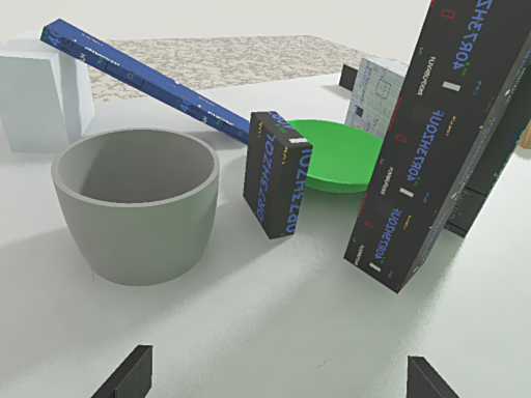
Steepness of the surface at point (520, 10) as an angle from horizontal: 90°
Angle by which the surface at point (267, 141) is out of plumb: 0°
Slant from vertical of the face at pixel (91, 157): 1°
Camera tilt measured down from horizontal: 35°
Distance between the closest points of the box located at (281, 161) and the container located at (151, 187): 3.6 cm
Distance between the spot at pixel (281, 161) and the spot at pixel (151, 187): 10.6 cm
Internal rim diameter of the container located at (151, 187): 8.6 cm
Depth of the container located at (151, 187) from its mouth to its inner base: 6.2 cm
